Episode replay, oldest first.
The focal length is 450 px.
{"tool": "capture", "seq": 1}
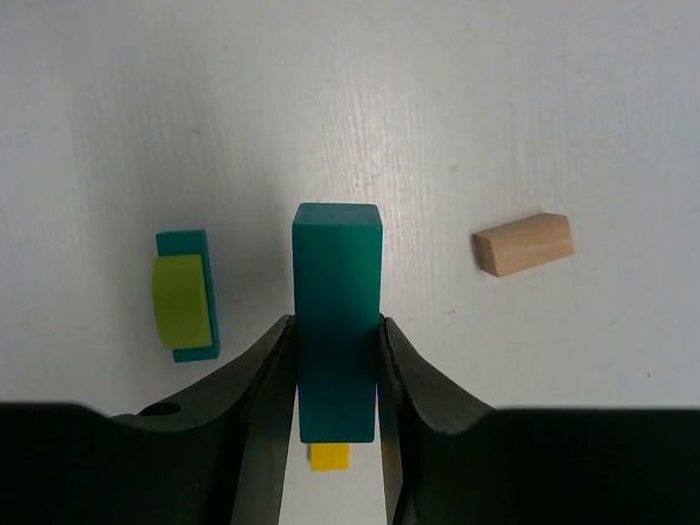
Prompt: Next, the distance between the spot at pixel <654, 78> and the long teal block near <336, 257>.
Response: Taking depth into account, the spot at pixel <654, 78> and the long teal block near <336, 257> are 10.8 inches apart.

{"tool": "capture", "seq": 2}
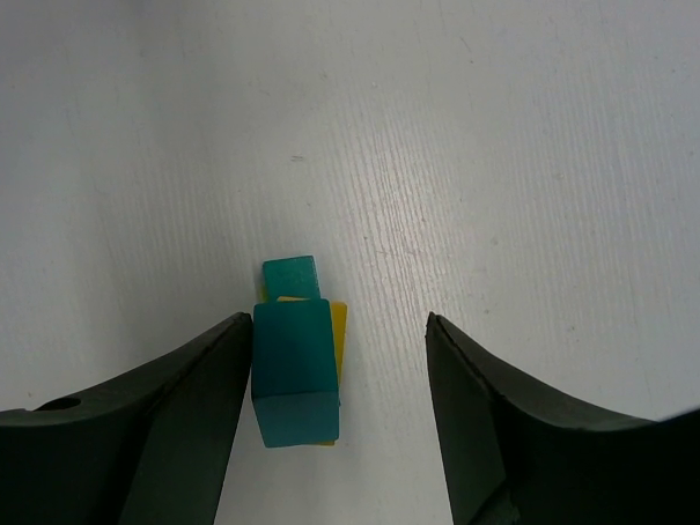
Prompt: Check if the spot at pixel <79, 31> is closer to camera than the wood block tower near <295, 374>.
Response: No

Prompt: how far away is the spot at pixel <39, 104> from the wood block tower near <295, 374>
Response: The vector from the wood block tower near <295, 374> to the spot at pixel <39, 104> has a length of 8.5 inches.

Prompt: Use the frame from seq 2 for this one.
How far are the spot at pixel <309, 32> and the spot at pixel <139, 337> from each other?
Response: A string stretched from the spot at pixel <309, 32> to the spot at pixel <139, 337> would measure 7.5 inches.

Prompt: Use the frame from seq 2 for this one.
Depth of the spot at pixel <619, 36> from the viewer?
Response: The photo places the spot at pixel <619, 36> at a depth of 10.5 inches.

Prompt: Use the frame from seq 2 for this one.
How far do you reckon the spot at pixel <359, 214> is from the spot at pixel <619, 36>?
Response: A string stretched from the spot at pixel <359, 214> to the spot at pixel <619, 36> would measure 7.4 inches.

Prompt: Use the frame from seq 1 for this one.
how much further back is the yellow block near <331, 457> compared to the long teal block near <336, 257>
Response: The additional distance from the camera to the yellow block near <331, 457>, beyond the long teal block near <336, 257>, is 6.1 inches.

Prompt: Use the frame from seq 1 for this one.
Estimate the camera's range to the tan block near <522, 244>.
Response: The estimated depth of the tan block near <522, 244> from the camera is 10.3 inches.

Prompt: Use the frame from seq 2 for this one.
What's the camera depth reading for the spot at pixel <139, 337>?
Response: The spot at pixel <139, 337> is at a depth of 9.6 inches.

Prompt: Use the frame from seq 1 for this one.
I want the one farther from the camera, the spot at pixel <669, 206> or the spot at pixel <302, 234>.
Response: Of the spot at pixel <669, 206> and the spot at pixel <302, 234>, the one farther from the camera is the spot at pixel <669, 206>.

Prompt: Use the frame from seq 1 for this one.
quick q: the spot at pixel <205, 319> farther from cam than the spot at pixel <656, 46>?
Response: No

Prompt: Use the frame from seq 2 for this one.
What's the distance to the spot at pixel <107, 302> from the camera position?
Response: The spot at pixel <107, 302> sits 9.6 inches from the camera.

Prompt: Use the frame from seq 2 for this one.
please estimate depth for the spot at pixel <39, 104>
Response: The photo places the spot at pixel <39, 104> at a depth of 9.5 inches.

